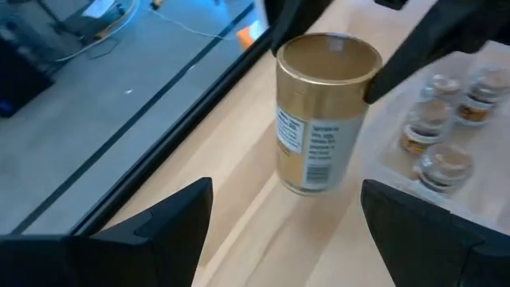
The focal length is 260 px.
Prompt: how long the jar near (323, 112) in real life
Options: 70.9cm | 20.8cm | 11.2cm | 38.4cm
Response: 11.2cm

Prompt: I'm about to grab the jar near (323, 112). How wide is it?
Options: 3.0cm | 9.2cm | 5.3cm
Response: 5.3cm

